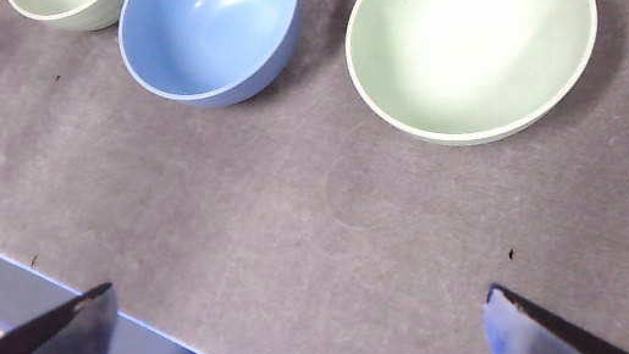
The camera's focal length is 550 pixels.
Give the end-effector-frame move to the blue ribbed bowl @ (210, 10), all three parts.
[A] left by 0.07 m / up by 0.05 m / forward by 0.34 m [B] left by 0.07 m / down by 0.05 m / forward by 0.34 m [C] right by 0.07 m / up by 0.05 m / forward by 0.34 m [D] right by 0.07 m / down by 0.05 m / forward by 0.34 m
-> [A] left by 0.07 m / up by 0.05 m / forward by 0.34 m
